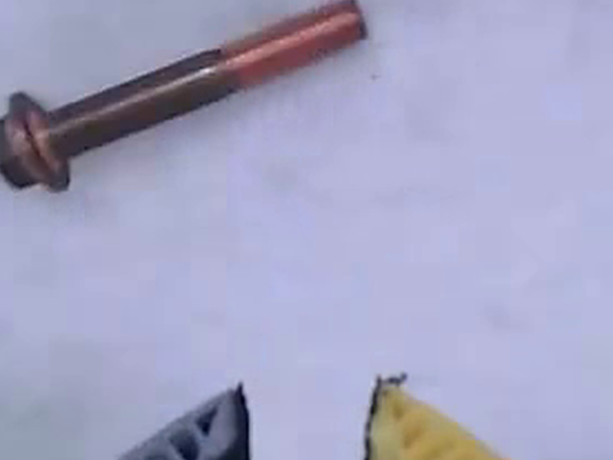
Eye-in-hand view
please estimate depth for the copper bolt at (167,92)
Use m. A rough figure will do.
The depth is 0.20m.
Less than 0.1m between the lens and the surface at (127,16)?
No.
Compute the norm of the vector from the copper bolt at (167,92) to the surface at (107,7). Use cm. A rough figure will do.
About 2cm apart.
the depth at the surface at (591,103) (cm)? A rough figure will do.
Its depth is about 20cm.
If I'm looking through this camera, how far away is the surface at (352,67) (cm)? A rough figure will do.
20cm, roughly.
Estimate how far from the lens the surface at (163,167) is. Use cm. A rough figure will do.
About 21cm.
